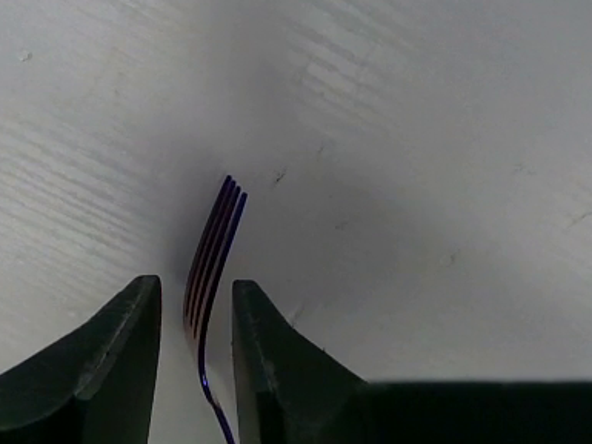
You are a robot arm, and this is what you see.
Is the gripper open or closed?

Partly open

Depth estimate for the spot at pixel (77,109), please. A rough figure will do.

0.14 metres

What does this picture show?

A fork lies on a pale, scuffed surface between the two dark fingers of a gripper.

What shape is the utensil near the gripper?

It is long and thin, with a slightly curved head that splits into narrow prongs.

